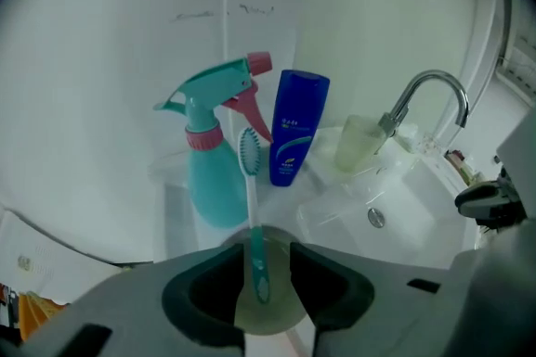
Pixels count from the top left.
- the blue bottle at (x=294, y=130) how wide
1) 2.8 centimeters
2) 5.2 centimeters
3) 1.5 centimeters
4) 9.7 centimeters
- 2)
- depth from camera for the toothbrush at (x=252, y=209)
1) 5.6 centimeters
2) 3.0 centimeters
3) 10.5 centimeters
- 3)
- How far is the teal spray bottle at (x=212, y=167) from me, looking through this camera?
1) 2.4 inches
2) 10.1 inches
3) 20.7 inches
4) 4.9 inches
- 4)
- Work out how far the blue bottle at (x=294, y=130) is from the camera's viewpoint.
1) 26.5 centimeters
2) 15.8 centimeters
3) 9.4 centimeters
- 2)
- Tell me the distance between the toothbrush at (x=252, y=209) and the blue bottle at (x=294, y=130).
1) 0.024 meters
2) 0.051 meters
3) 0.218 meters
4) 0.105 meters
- 4)
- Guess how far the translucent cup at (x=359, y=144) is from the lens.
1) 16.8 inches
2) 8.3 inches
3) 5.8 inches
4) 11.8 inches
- 2)
